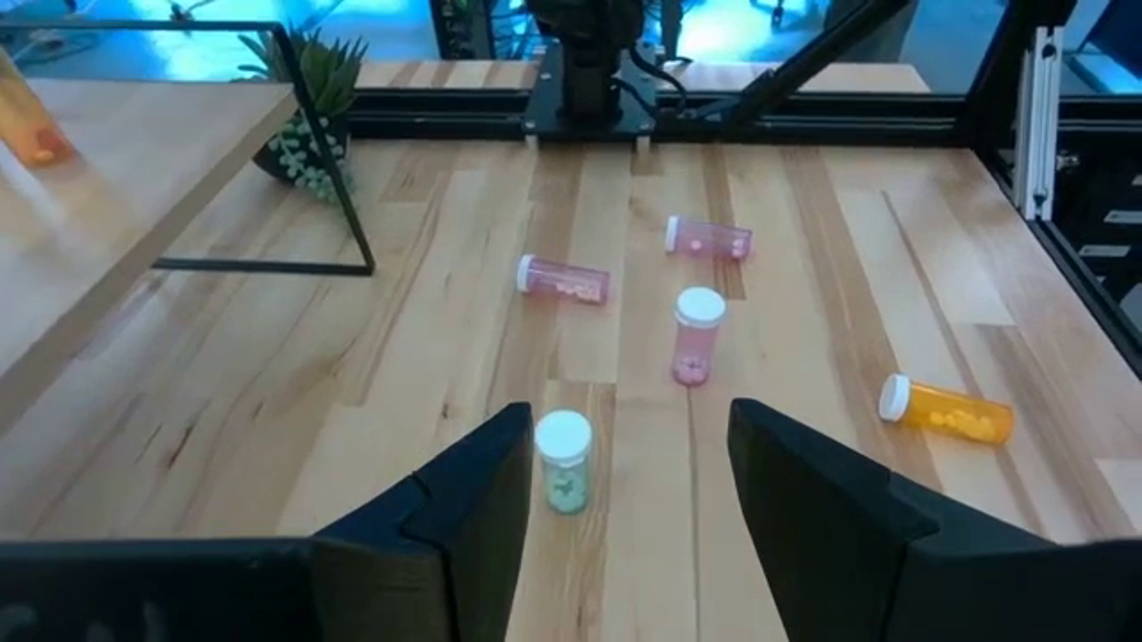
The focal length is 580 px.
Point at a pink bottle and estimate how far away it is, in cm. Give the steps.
Location: (545, 277)
Opposite edges: (518, 272), (608, 288)
Size in the image = √((608 - 518)² + (288 - 272)²) = 91 px
Real size ≈ 6.3 cm
Depth = focal length × real size / size in the image = 580 × 6.3 / 91 = 40.2 cm
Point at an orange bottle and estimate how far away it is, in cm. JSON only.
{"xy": [33, 139], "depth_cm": 27.3}
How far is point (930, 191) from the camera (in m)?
0.493
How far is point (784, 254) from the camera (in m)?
0.442
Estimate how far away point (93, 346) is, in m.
0.399
